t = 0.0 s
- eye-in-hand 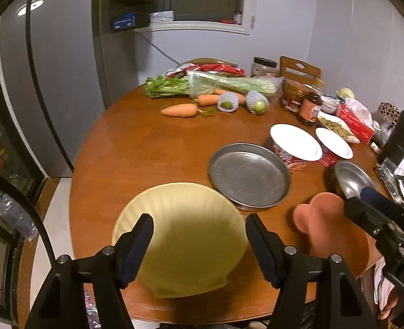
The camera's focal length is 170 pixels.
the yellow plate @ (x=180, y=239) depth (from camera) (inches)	7.5
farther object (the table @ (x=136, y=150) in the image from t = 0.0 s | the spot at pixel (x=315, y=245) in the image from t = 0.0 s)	table @ (x=136, y=150) in the image from t = 0.0 s
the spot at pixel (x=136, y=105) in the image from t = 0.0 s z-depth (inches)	17.7
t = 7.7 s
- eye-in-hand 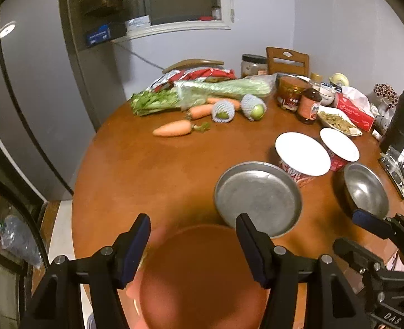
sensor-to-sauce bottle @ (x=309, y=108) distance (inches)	15.1
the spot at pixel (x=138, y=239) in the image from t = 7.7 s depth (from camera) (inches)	3.5
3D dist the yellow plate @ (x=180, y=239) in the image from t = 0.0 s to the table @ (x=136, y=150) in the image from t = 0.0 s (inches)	7.6
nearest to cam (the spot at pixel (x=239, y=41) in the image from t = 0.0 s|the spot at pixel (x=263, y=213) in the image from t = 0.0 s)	spot at pixel (x=263, y=213) in the image from t = 0.0 s
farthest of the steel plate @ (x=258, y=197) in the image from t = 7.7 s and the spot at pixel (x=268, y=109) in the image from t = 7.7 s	spot at pixel (x=268, y=109) in the image from t = 7.7 s
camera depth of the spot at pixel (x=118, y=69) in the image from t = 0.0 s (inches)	33.7
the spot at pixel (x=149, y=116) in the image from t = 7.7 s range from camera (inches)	17.9
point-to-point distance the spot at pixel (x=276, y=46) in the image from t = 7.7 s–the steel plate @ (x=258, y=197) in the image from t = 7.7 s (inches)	60.5
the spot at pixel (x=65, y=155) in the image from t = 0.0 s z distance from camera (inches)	37.6
